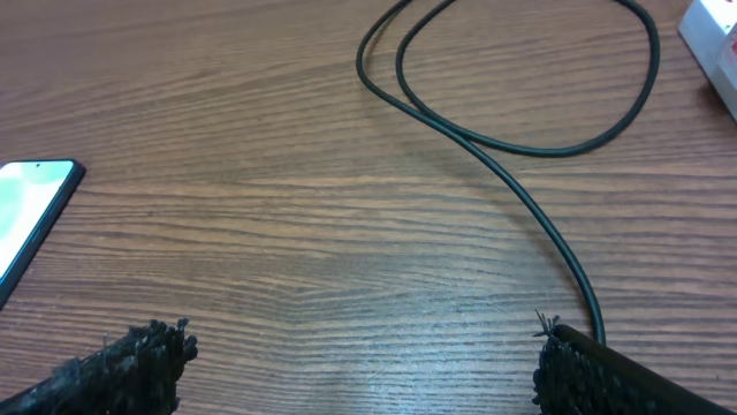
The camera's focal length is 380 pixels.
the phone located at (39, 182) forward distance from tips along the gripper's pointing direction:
185 millimetres
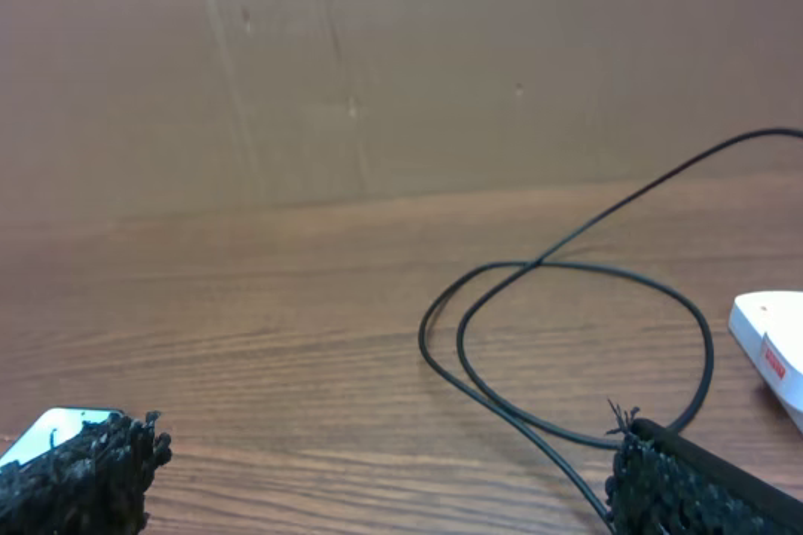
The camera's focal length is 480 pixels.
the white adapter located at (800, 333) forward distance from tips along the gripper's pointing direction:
151 millimetres
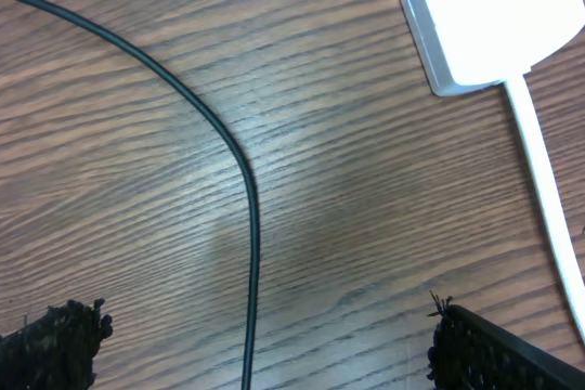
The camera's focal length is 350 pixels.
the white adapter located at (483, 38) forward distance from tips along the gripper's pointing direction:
93 millimetres
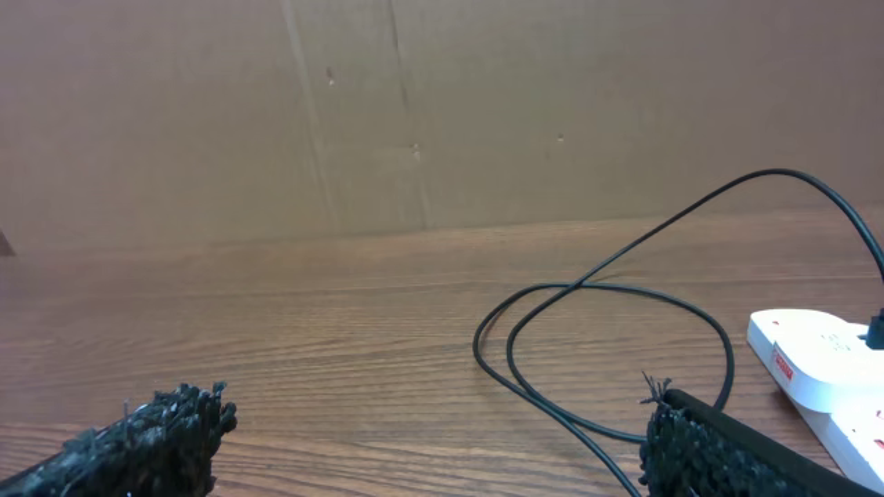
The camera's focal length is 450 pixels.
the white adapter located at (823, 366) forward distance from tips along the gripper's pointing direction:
136 millimetres
